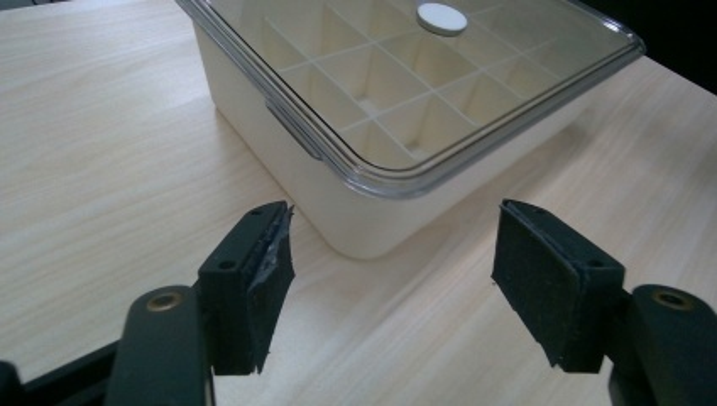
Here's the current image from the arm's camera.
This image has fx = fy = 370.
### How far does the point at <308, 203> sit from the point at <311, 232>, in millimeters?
22 mm.

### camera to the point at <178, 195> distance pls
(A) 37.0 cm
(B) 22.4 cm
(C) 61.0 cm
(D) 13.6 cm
B

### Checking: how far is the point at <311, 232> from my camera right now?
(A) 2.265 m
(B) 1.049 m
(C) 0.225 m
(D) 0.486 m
C

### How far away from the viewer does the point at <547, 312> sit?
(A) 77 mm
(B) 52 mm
A

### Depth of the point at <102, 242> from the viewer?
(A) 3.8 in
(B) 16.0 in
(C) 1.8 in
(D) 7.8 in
D

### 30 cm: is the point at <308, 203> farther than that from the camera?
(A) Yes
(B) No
B

